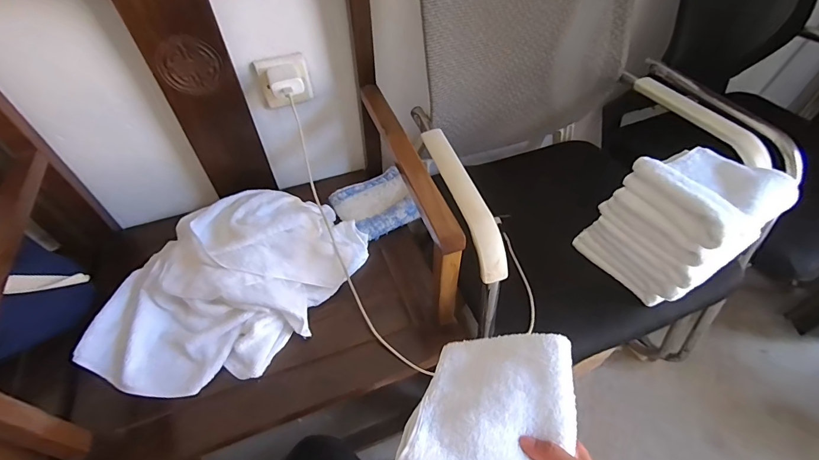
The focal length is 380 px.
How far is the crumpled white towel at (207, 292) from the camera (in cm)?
62.3
